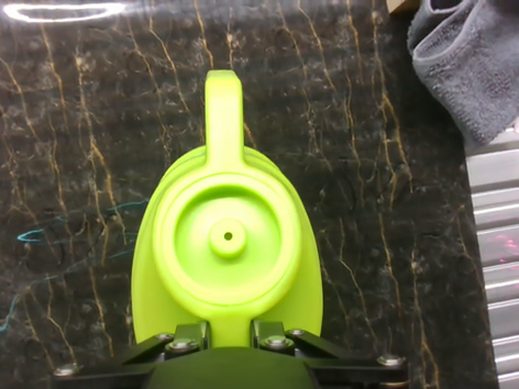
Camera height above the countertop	495 mm
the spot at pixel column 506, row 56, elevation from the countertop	42 mm
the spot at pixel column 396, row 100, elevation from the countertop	0 mm
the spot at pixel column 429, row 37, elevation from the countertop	60 mm
